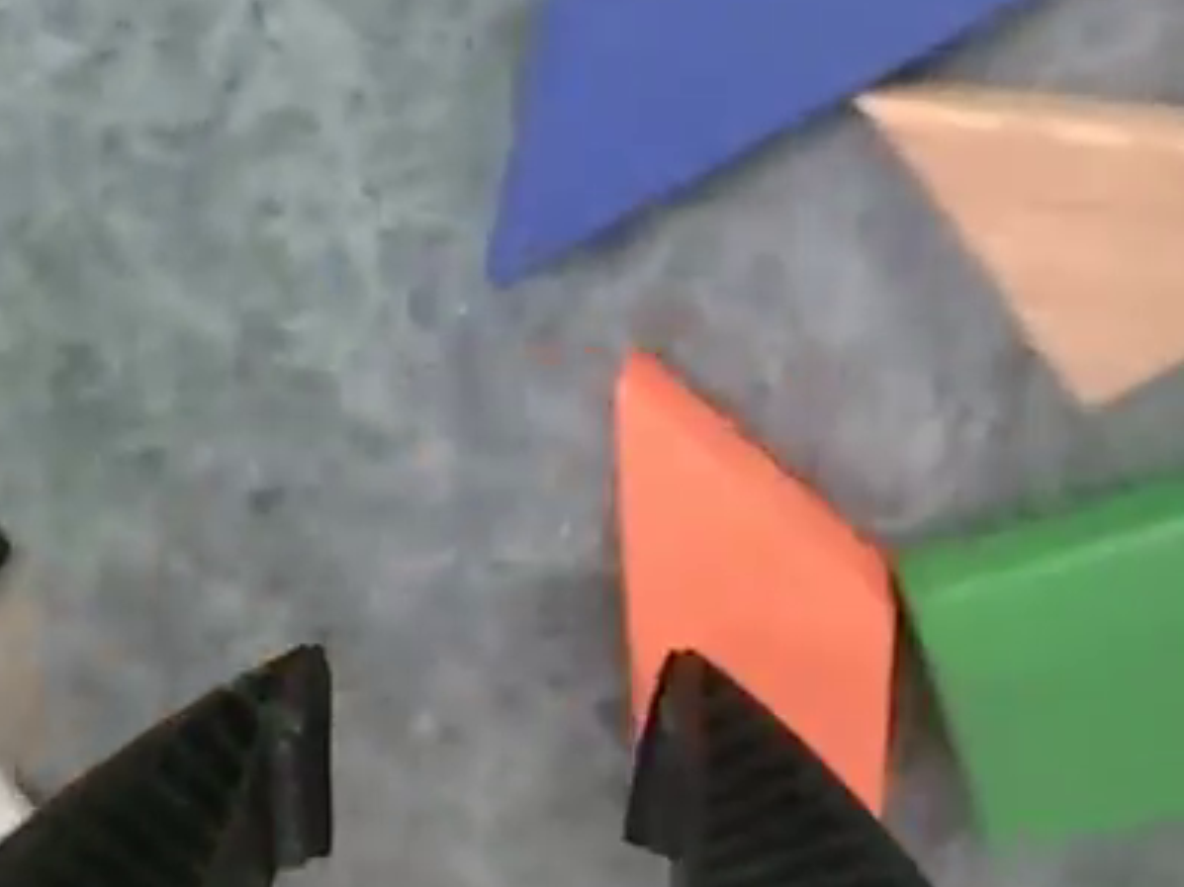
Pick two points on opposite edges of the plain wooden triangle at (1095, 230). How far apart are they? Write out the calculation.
Physical size ≈ 2.4 cm
Edges: (1080, 400), (1107, 102)
Size in the image = √((1107 − 1080)² + (400 − 102)²) = 299 px
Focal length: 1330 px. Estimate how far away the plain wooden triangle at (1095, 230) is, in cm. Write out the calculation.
Distance = focal length × physical size / size in the image = 1330 × 2.4 / 299 = 10.7 cm
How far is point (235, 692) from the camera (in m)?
0.117
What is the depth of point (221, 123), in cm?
12.3
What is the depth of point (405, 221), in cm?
12.4
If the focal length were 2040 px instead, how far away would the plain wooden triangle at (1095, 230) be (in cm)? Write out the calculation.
Distance = focal length × physical size / size in the image = 2040 × 2.4 / 299 = 16.4 cm
